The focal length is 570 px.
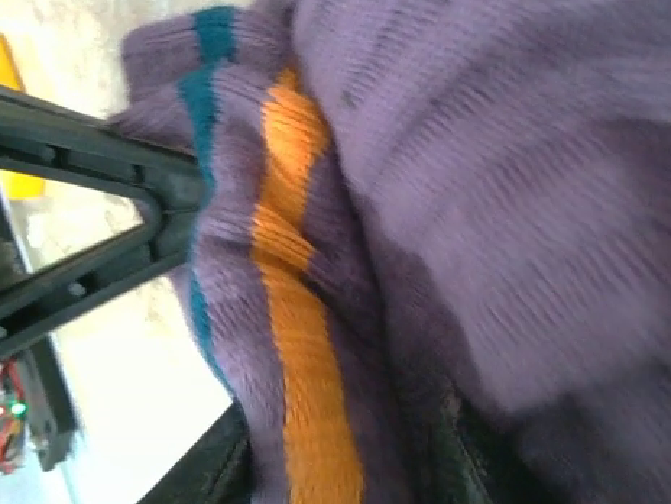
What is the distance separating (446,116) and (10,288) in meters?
0.091

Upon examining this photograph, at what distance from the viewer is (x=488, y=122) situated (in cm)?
7.7

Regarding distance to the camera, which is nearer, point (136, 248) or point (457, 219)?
point (457, 219)

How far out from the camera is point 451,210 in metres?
0.081

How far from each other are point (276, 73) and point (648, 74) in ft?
0.185

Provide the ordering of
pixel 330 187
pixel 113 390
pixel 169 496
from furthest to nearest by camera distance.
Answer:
pixel 113 390 → pixel 330 187 → pixel 169 496

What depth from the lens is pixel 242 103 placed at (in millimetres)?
94

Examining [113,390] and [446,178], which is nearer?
[446,178]

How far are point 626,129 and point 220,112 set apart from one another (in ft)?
0.204

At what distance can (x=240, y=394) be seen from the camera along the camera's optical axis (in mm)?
82

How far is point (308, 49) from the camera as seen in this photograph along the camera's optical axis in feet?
0.310

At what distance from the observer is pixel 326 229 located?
0.302 feet

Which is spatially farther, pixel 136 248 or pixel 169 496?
pixel 136 248

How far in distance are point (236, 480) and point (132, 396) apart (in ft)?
0.569

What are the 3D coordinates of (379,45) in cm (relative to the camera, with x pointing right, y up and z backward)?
(0.7, 3.1, -8.4)

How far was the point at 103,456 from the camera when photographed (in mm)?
276

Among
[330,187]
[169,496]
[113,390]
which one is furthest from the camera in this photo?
[113,390]

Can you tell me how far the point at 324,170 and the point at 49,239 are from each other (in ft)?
0.793

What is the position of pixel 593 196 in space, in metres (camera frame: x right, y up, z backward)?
(0.032, 0.007, -0.069)

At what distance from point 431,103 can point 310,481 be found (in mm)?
54

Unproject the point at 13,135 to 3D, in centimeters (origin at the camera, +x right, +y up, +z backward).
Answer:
(-5.4, 2.0, -9.5)

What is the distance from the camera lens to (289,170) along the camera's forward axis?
0.301 ft

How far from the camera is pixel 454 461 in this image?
0.076 meters
